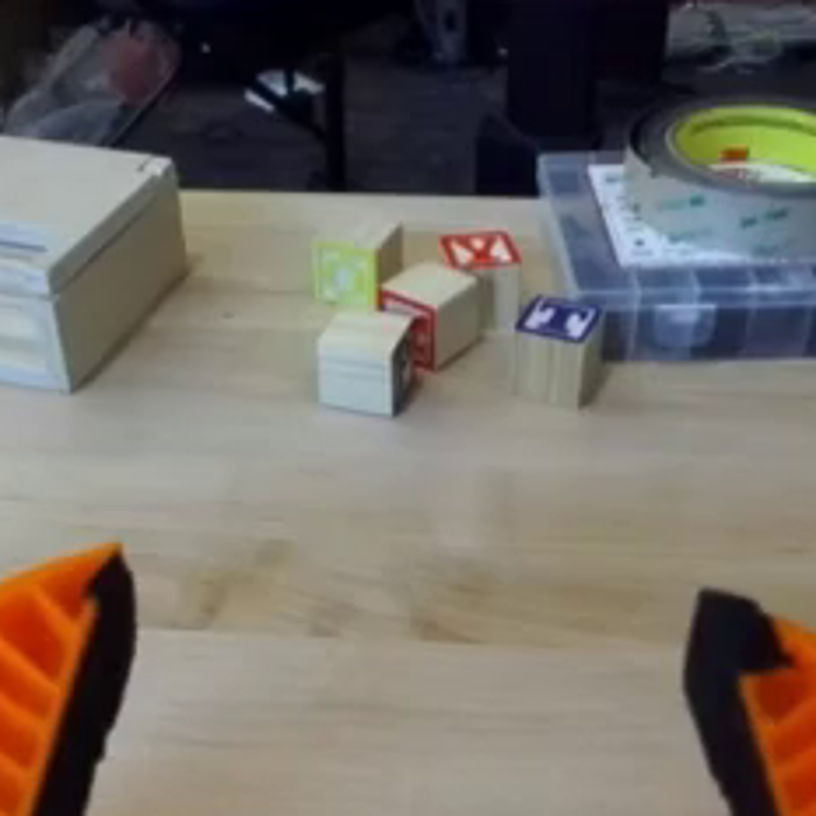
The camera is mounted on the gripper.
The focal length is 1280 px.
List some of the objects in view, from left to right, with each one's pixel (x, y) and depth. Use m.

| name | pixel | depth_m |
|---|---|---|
| wooden letter block | [351, 264] | 0.546 |
| wooden letter block | [362, 358] | 0.482 |
| wooden letter block | [443, 302] | 0.503 |
| wooden letter block | [492, 257] | 0.531 |
| wooden letter block | [555, 344] | 0.483 |

